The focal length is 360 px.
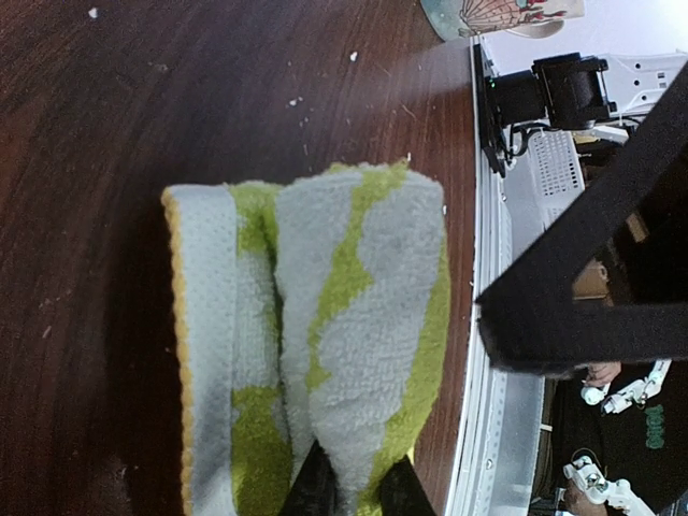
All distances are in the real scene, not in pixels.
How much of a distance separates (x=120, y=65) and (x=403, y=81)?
17.5 centimetres

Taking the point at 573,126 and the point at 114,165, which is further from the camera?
the point at 573,126

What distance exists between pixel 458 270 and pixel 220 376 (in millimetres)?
206

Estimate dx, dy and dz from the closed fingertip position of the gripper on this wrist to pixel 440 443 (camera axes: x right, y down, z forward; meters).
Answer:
(0.053, 0.056, 0.111)

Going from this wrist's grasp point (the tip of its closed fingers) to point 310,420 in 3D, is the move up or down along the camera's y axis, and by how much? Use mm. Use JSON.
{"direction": "up", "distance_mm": 20}

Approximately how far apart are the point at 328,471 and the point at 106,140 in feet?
0.300

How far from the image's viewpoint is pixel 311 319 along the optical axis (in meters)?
0.072

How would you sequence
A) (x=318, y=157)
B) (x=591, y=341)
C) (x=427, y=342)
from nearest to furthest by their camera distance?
(x=591, y=341) → (x=427, y=342) → (x=318, y=157)

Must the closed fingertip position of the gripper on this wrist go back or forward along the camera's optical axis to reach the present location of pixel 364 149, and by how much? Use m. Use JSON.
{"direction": "forward", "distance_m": 0.065}

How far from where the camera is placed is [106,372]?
6.4 cm

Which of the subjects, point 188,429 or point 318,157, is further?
point 318,157

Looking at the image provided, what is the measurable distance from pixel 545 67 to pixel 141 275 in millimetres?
414

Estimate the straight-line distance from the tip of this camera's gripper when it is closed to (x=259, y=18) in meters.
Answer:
0.149

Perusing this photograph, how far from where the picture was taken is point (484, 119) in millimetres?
355

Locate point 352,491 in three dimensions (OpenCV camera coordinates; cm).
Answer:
(0.0, 4.9, 6.9)

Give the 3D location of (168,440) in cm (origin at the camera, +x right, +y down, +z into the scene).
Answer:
(-4.5, 4.2, 7.4)

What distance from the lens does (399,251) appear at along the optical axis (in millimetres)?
72

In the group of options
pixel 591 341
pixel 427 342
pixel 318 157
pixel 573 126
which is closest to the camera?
pixel 591 341

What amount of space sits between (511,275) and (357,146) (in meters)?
0.108

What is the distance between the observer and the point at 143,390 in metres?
0.071

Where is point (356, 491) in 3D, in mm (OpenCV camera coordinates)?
(1, 48, 69)

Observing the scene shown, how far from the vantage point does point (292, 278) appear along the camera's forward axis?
0.073m

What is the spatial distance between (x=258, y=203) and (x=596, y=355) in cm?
7.5

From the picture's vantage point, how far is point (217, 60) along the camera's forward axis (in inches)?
3.68

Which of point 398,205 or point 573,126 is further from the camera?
point 573,126

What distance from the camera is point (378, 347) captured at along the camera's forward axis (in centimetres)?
7.2

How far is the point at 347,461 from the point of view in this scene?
69mm
